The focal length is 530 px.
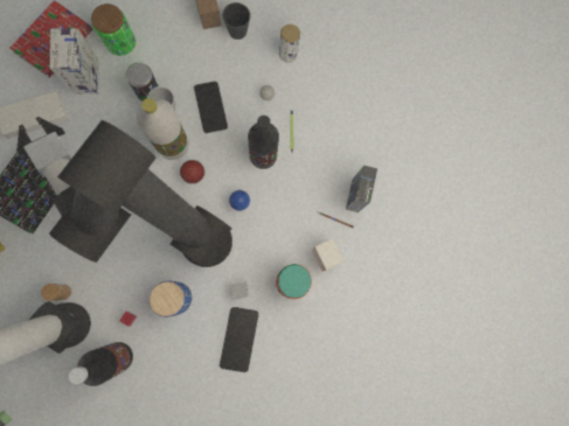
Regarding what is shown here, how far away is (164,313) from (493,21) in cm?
125.2

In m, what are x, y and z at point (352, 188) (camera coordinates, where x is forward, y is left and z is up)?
(1.406, -0.181, 0.065)

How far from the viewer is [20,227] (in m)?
1.373

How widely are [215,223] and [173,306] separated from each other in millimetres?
216

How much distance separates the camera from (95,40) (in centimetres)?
148.5

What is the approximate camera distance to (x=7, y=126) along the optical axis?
1.403 metres

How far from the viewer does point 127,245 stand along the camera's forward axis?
1.406 metres

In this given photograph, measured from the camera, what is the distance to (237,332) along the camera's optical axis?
54.25 inches

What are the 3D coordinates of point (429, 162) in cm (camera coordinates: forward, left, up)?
(147.5, -40.9, 14.2)

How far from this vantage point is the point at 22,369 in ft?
4.436

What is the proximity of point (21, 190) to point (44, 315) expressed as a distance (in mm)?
345

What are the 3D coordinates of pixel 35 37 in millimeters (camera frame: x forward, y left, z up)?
(1452, 670, 473)

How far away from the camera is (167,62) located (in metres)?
1.485

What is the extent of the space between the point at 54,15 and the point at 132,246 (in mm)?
671

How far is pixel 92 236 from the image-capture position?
0.987 m

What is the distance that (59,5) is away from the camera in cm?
146.9
